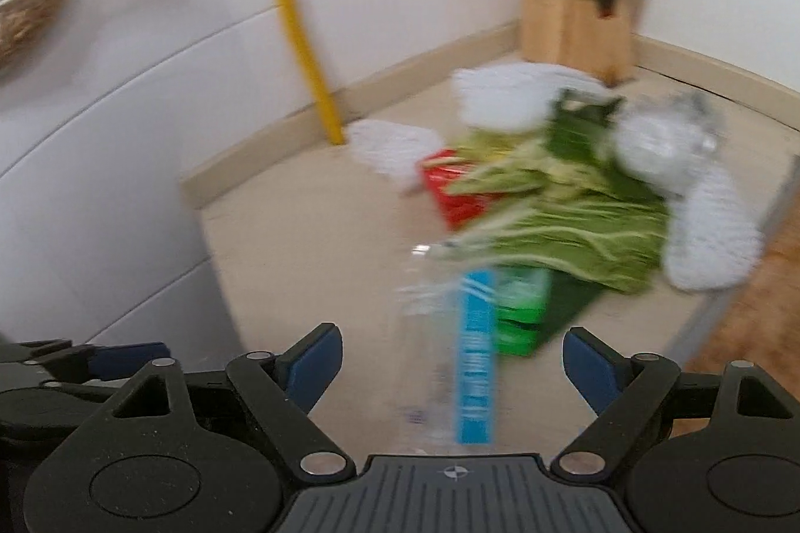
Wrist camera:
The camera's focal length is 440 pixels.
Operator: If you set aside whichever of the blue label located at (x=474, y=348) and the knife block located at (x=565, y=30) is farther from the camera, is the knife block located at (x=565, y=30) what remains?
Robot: No
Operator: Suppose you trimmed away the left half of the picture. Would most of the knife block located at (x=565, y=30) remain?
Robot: Yes
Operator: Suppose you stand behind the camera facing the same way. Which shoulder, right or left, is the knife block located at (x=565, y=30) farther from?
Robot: Left
